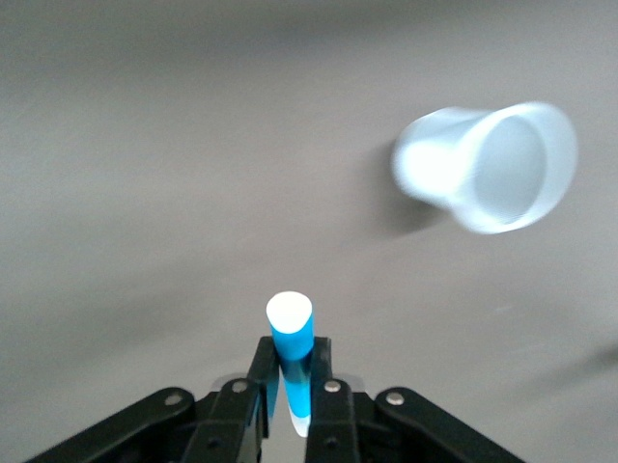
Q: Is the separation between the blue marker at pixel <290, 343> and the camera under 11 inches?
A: yes
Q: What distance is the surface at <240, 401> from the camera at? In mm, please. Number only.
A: 113
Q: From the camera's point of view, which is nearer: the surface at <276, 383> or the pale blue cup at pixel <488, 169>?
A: surface at <276, 383>
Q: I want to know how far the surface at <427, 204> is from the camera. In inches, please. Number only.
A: 14.3
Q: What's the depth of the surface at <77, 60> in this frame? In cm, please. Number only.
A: 25.9
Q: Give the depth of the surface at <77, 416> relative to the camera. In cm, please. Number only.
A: 33.7
